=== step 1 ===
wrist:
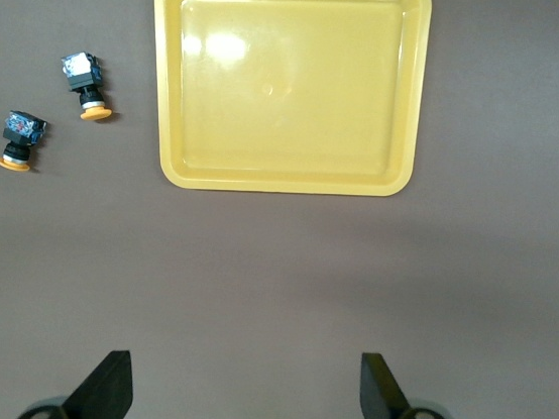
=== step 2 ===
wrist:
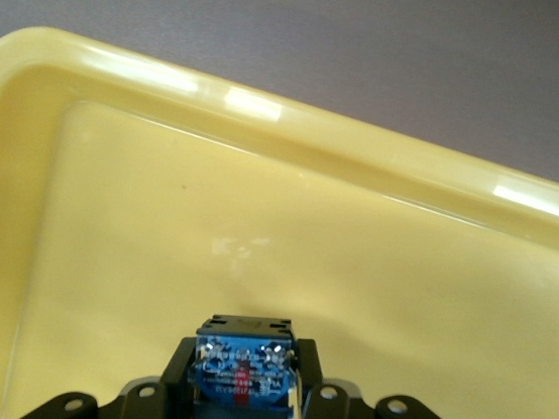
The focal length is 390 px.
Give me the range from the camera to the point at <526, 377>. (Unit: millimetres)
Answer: about 185 millimetres
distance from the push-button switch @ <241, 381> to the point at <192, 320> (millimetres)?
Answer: about 71 millimetres
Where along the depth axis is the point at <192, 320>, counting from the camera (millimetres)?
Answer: about 194 millimetres
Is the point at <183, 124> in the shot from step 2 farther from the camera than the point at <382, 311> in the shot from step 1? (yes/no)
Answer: no
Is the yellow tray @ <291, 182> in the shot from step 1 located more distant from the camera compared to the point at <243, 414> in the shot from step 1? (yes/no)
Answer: no
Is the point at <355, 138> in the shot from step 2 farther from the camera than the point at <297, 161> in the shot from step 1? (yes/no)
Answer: no
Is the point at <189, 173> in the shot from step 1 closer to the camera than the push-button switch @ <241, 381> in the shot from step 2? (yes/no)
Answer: no
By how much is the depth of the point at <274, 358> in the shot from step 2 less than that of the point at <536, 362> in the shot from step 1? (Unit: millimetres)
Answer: 474 millimetres
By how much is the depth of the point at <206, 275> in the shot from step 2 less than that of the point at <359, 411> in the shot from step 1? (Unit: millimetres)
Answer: 442 millimetres
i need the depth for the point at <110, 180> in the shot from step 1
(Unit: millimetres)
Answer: about 556 millimetres
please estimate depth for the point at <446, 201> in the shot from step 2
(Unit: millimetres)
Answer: about 173 millimetres
